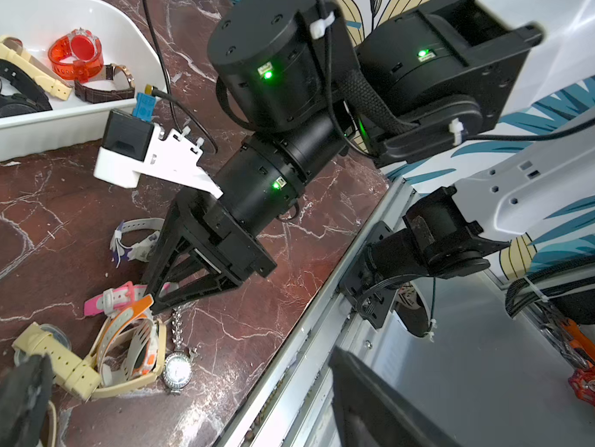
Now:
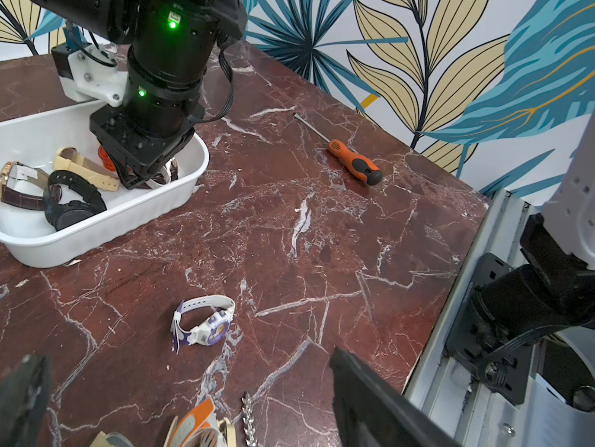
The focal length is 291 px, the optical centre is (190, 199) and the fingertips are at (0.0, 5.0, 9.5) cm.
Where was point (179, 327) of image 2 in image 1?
[120, 244]
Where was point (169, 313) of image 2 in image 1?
[111, 228]
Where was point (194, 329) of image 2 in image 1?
[135, 245]
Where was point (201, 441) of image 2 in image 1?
[134, 335]
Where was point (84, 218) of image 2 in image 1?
[29, 112]
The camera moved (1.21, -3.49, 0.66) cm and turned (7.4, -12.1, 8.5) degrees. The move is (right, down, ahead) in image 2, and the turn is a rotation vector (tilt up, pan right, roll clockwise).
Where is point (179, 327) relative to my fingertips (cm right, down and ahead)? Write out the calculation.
Same point in image 1: (120, 244)
Lens distortion: small, but non-square pixels can throw off triangulation
Estimated depth ≈ 26.3 cm
Right of the camera ≈ -1.0 cm
Down from the camera ≈ 10.8 cm
From the fingertips = (right, down, depth) - fingertips = (-1.0, 10.8, 26.3) - (0.0, 5.0, 9.5) = (-1.0, 5.8, 16.8) cm
If I closed now, would that point be between the fingertips? no
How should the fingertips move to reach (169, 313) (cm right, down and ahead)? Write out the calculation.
Same point in image 1: (111, 228)
Lens distortion: small, but non-square pixels can throw off triangulation
Estimated depth ≈ 29.3 cm
Right of the camera ≈ -2.1 cm
Down from the camera ≈ 10.7 cm
From the fingertips = (right, down, depth) - fingertips = (-2.1, 10.7, 29.3) - (0.0, 5.0, 9.5) = (-2.1, 5.7, 19.8) cm
If I closed now, would that point be between the fingertips? no
